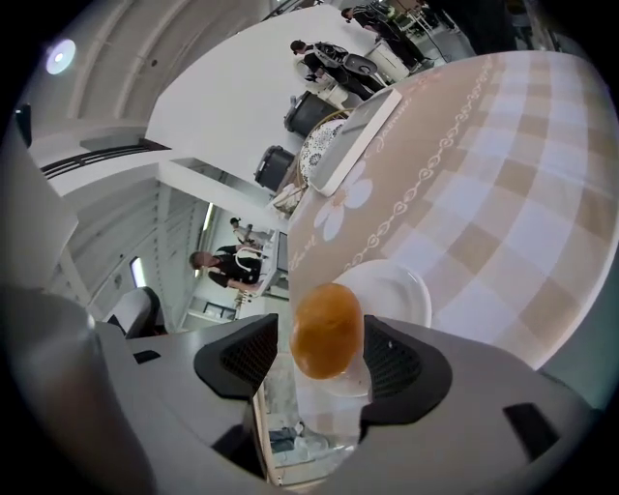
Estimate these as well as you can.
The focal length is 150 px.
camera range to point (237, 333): 2.5 inches
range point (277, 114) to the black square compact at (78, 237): no black square compact visible
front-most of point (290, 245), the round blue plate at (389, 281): can't see any round blue plate
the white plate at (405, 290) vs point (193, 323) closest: the white plate at (405, 290)
